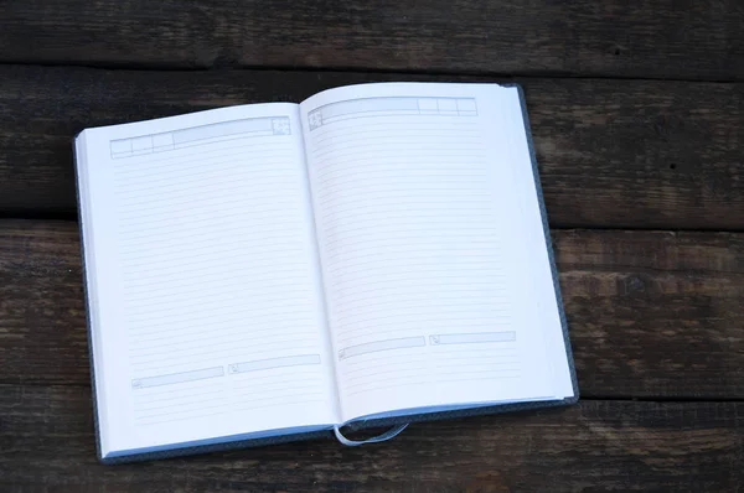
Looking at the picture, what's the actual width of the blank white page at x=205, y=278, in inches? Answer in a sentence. For the blank white page at x=205, y=278, the width is 5.4 in.
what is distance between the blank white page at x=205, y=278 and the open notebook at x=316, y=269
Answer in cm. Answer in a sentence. distance from the blank white page at x=205, y=278 to the open notebook at x=316, y=269 is roughly 6.7 cm
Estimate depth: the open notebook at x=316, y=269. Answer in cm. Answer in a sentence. The camera is separated from the open notebook at x=316, y=269 by 92.6 cm.
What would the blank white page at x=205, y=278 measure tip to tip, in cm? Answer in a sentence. A ruler laid along the blank white page at x=205, y=278 would read about 19.3 cm.
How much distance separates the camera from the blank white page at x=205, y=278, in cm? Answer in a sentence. Measured from the camera, the blank white page at x=205, y=278 is 92.1 cm away.
